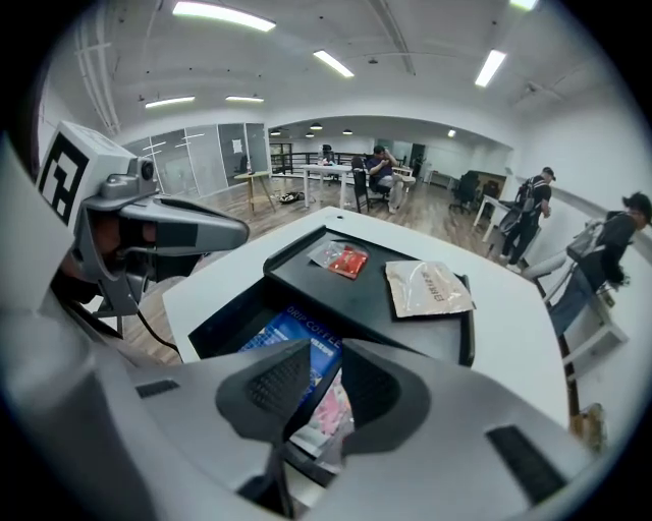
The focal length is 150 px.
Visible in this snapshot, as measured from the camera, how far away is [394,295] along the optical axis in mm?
146

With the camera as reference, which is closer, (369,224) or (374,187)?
(369,224)

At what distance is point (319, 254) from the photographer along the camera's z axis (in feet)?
0.691

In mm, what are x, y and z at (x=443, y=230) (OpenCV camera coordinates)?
(1946, -566, 2204)

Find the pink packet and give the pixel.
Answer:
[324,412]

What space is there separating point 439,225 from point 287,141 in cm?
542.3

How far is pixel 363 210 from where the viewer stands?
2.610m

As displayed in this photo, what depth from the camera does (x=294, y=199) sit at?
9.623 feet

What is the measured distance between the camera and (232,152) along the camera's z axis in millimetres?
3822

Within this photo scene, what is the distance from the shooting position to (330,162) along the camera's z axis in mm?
2336

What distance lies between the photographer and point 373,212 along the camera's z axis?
8.464 ft

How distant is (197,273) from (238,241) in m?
0.262

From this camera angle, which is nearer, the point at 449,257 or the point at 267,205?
the point at 449,257

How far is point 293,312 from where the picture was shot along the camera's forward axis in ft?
0.646

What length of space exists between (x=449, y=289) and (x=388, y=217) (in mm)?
2606

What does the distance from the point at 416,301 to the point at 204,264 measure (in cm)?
197.4

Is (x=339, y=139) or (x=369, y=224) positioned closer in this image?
(x=369, y=224)

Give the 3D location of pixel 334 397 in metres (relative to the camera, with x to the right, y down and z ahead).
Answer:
(0.006, 0.121, 0.113)
